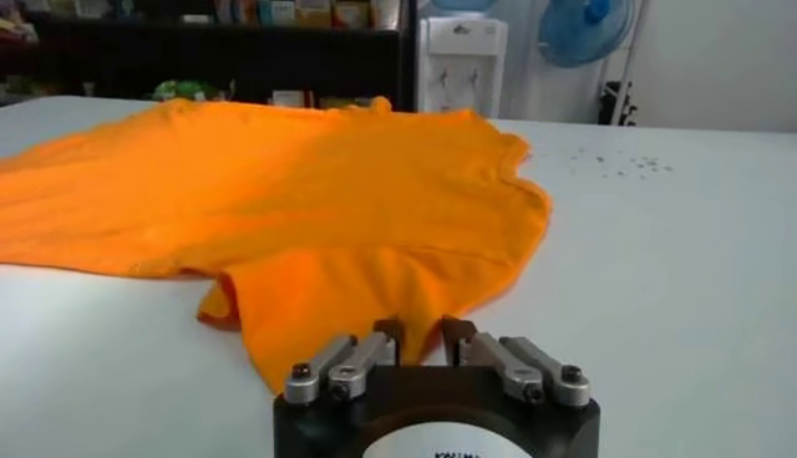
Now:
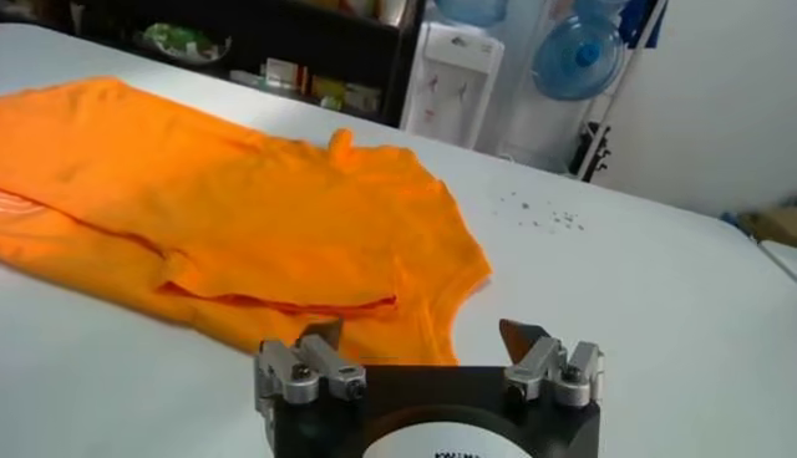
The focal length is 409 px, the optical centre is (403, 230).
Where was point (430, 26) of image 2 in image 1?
[429, 21]
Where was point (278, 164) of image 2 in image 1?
[333, 166]
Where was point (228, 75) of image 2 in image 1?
hidden
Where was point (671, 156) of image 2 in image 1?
[701, 98]
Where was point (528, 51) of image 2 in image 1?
[531, 25]
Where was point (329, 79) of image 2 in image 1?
[336, 98]
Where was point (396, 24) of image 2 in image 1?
[394, 27]
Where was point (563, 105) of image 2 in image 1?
[576, 71]
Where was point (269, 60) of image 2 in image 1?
[275, 93]
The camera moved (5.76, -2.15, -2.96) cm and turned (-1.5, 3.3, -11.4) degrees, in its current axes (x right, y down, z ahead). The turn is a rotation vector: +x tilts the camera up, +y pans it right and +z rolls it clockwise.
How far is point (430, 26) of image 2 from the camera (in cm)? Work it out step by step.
In image 1: (429, 21)
Lens distortion: small
Without the rotation = (429, 21) rotated by (1.5, -3.3, 11.4) degrees = (448, 16)
Disparity in x = 448 - 430 = 18 px
Pixels from centre = 448 - 403 = 45 px
Depth = (focal length * move right - pixels from centre * move ahead) / disparity = (409 * 5.76 - 45 * (-2.96)) / 18 = (2355.84 - (-133.2)) / 18 = 2489.04 / 18 = 138.3 cm
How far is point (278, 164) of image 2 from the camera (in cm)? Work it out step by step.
In image 1: (333, 166)
Lens distortion: small
Without the rotation = (333, 166) rotated by (1.5, -3.3, 11.4) degrees = (324, 139)
Disparity in x = 324 - 278 = 46 px
Pixels from centre = 324 - 403 = -79 px
Depth = (focal length * move right - pixels from centre * move ahead) / disparity = (409 * 5.76 - (-79) * (-2.96)) / 46 = (2355.84 - 233.84) / 46 = 2122 / 46 = 46.1 cm
